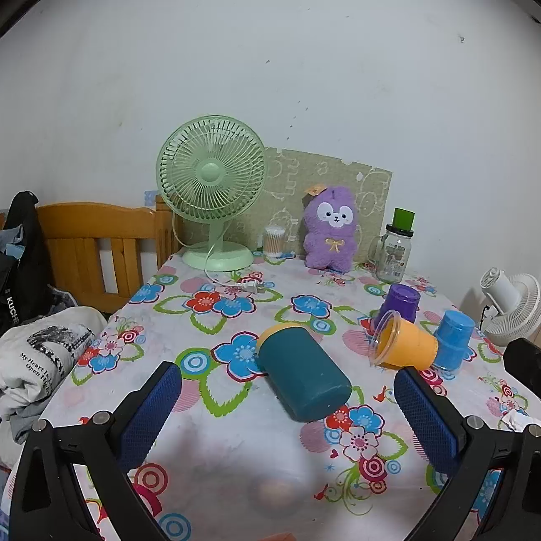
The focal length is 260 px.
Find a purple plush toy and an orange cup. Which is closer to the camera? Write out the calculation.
Purple plush toy: pixel (331, 220), depth ~ 60.2 cm
Orange cup: pixel (398, 344), depth ~ 29.7 cm
Depths: 29.7 < 60.2
Closer: orange cup
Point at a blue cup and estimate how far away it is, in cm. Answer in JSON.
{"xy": [453, 333], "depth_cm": 30.1}
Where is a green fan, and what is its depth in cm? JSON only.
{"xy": [211, 166], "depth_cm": 40.7}
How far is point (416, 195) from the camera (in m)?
0.66
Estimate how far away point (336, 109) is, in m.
0.55
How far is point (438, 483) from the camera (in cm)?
16.4
